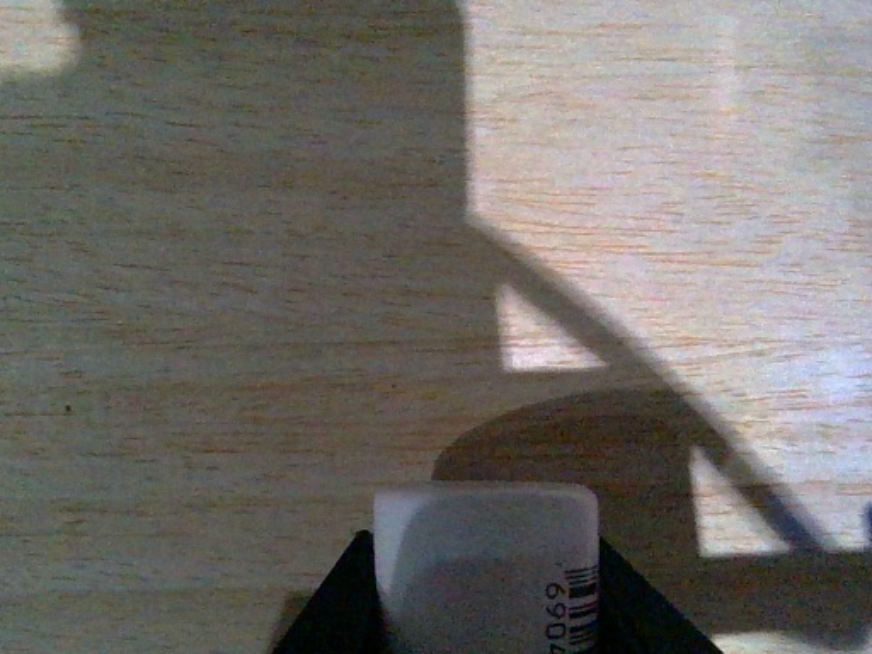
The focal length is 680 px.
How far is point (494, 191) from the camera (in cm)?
10.9
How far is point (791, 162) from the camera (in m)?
0.11
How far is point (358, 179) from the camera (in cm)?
10.8
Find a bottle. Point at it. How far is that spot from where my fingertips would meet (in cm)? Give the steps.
Where the fingertips would meet: at (471, 559), depth: about 10.0 cm
Bottle: at (487, 567), depth: about 8.1 cm
Forward = object depth - fingertip depth = 8.1 - 10.0 = -1.9 cm
Right of the fingertips: about 0.0 cm
Down from the fingertips: about -0.3 cm
Distance = sqrt(forward^2 + right^2 + down^2) = sqrt((-1.9)^2 + 0.0^2 + (-0.3)^2) = 1.9 cm
